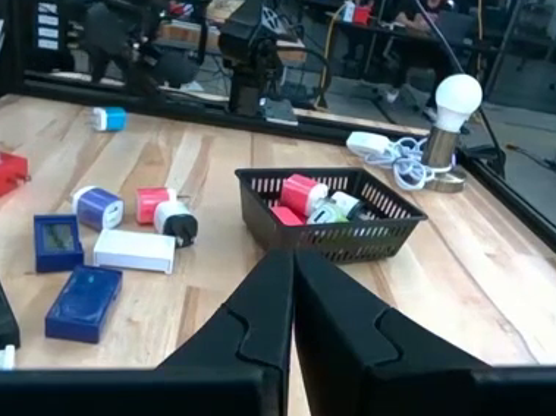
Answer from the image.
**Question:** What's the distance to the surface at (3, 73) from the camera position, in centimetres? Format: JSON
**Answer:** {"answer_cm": 67.3}

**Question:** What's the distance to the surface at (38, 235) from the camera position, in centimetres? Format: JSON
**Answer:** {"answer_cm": 37.2}

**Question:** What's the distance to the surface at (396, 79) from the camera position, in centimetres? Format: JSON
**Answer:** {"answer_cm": 425.7}

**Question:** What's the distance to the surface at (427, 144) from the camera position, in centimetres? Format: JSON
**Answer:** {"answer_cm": 68.1}

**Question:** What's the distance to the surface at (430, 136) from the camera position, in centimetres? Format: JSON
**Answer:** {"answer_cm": 67.5}

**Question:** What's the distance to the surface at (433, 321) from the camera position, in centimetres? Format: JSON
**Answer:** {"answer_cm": 39.9}

